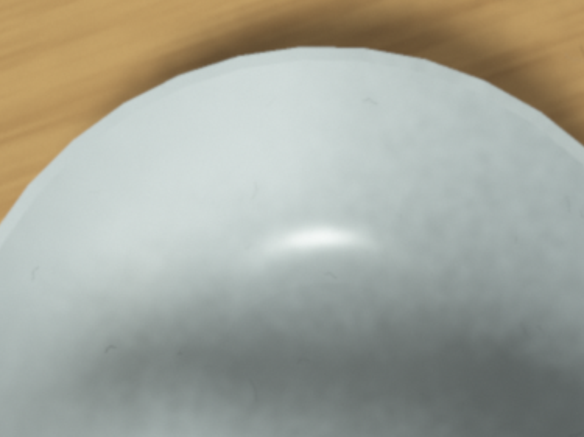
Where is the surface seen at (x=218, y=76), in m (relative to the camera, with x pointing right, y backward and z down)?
(-0.016, -0.205, -0.031)

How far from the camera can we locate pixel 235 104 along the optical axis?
0.21m

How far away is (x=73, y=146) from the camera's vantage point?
0.20 m

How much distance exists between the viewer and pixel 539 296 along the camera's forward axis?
212 mm

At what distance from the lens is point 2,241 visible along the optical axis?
7.93 inches

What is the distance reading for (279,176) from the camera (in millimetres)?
225

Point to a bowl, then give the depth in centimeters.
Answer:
[329, 356], 22.7 centimeters

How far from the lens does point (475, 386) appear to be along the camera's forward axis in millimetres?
220

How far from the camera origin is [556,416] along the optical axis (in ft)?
0.68

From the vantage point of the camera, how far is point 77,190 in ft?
0.69

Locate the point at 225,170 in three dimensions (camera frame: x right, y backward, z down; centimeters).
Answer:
(-1.6, -22.3, -1.1)

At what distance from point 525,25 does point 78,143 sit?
0.396 feet
